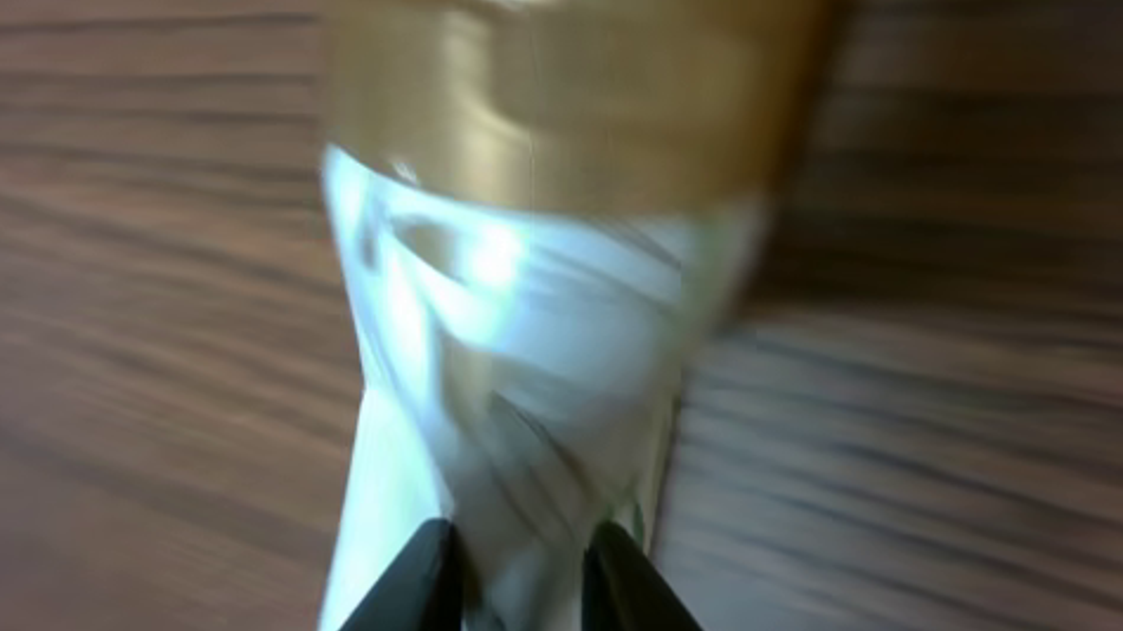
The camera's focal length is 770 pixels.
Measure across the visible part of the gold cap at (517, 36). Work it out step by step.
Physical span ≈ 6.8 cm
Edge pixels: (328, 26), (812, 54)
Apparent span = √((812 − 328)² + (54 − 26)²) = 485 px
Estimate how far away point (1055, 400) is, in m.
0.102
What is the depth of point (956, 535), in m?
0.115
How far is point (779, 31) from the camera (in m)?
0.094
